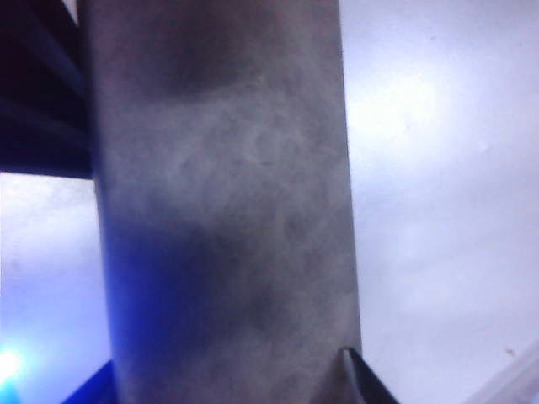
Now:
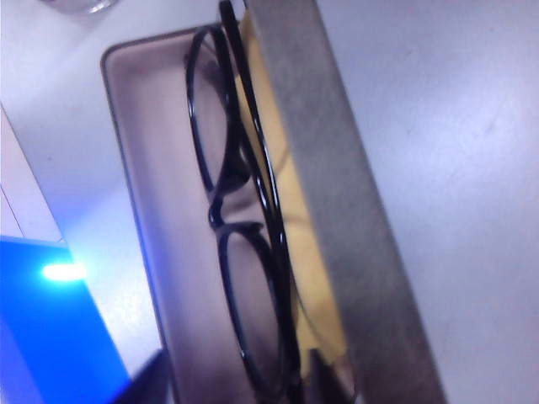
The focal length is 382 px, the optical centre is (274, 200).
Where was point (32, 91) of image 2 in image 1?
out of view
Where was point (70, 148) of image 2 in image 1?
out of view
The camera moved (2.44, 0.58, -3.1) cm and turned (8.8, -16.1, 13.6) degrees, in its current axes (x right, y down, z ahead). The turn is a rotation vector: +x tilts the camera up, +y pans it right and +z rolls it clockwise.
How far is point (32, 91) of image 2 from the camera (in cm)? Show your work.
Match in image 1: out of view, so can't triangulate
Depth by eye ≈ 21.3 cm
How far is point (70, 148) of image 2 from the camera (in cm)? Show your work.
Match in image 1: out of view, so can't triangulate
Depth by eye ≈ 20.1 cm
